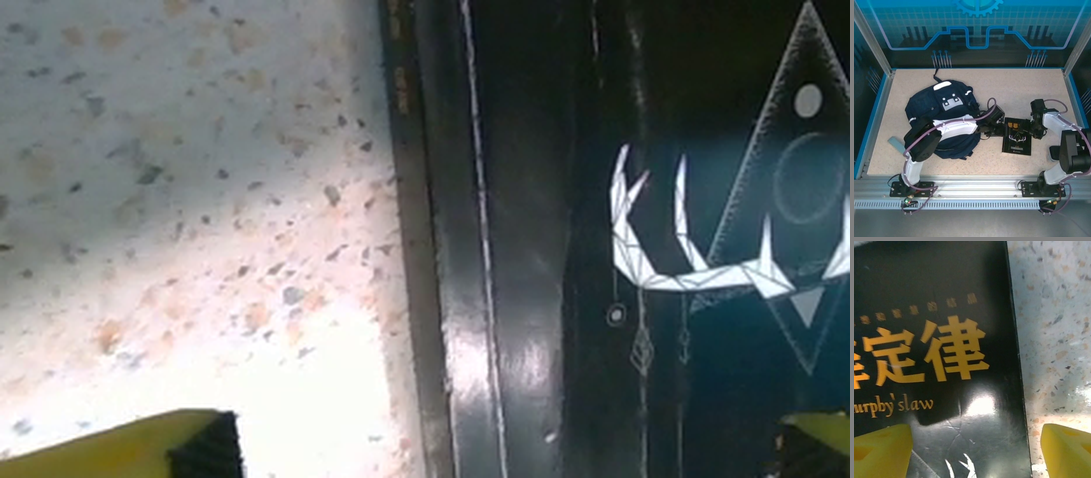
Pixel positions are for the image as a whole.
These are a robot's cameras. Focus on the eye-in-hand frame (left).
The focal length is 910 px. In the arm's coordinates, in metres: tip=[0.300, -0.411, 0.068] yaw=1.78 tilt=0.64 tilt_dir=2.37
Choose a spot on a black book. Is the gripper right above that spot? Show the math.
Black book: at (772, 34)
Going straight down, the gripper lands at: (325, 313)
Error right in the image ~ 0.073 m
Error up in the image ~ 0.041 m
Image right, in the arm's axes = (cos(yaw), sin(yaw)) = (cos(1.78), sin(1.78)) = (-0.208, 0.978)
Image up, in the arm's axes = (-sin(yaw), cos(yaw)) = (-0.978, -0.208)
Move = error right * image right + error up * image up = 0.073 * (-0.208, 0.978) + 0.041 * (-0.978, -0.208) = (-0.055, 0.063) m
Target = tip + move = (0.300, -0.411) + (-0.055, 0.063) = (0.245, -0.348) m
Length of the move = sqrt((-0.055)**2 + 0.063**2) = 0.084 m
Lined up (within 0.02 m)? 0.084 >= 0.02, so no
